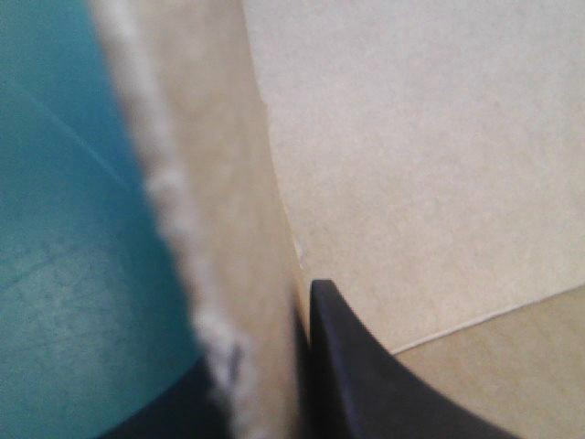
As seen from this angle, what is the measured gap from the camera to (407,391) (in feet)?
0.227

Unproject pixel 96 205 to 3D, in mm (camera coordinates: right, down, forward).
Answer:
(-78, 3, 185)

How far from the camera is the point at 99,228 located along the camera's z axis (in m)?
0.186

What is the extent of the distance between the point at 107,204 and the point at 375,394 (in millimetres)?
148

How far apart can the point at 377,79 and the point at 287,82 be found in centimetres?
3.9

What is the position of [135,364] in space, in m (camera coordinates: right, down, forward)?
(-0.065, 0.072, 0.195)

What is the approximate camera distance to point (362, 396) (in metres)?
0.068

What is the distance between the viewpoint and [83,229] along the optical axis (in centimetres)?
18.5

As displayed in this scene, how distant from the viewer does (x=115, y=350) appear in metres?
0.193

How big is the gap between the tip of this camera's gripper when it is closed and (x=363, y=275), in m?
0.089

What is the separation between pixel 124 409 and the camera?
197 millimetres

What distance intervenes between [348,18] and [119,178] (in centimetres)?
11.5

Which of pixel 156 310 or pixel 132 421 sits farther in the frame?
pixel 156 310

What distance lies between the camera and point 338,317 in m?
0.095

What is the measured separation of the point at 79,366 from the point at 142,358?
26mm

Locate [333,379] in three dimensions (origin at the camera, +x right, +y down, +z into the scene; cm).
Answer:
(0.7, 3.1, 7.6)

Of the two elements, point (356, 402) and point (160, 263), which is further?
point (160, 263)

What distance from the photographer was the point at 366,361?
0.079 meters

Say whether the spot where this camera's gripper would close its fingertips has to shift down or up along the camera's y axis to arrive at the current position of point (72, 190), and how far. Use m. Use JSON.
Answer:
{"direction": "up", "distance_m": 0.034}

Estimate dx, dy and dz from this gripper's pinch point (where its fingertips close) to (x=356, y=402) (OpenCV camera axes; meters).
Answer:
(0.008, -0.002, -0.054)

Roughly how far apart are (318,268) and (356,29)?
10.3 cm

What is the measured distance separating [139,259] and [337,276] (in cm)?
8.6

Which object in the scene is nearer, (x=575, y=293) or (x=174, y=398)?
(x=174, y=398)

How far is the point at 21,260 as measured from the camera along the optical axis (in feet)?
0.606

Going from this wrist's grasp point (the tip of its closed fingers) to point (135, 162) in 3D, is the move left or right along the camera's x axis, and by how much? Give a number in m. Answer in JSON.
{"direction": "left", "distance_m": 0.063}
